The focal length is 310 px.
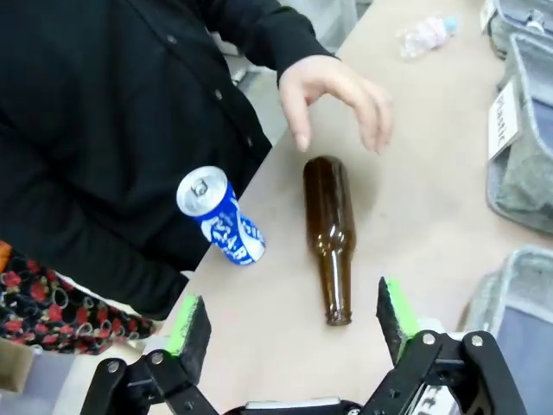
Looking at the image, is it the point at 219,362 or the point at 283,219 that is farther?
the point at 283,219

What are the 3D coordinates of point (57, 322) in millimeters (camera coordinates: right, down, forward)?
(-636, 321, 711)

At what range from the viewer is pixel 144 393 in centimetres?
8.9

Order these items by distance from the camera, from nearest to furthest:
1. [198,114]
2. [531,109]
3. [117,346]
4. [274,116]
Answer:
1. [531,109]
2. [198,114]
3. [117,346]
4. [274,116]

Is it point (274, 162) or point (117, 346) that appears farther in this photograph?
point (117, 346)

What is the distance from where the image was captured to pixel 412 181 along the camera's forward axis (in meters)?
0.371

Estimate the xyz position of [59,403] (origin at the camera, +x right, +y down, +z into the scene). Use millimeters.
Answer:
(-1115, 978, 1101)

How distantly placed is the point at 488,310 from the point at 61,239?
0.426m

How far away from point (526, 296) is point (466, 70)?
16.00 inches

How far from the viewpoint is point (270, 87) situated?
196.7 cm

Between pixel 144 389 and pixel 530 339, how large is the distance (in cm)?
35.3

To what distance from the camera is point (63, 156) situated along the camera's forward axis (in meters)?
0.277

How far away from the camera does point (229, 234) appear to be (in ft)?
1.055

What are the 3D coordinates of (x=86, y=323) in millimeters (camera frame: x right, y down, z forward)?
(-595, 349, 813)

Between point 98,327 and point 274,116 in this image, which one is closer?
point 98,327

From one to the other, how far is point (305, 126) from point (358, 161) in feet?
0.487

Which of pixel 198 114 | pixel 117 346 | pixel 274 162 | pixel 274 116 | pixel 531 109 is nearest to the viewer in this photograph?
pixel 531 109

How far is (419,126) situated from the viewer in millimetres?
413

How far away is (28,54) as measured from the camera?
0.196 meters

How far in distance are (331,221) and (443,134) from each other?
0.233m

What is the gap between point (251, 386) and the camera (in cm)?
29.3

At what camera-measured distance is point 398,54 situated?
512 millimetres

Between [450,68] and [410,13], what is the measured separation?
0.251 metres
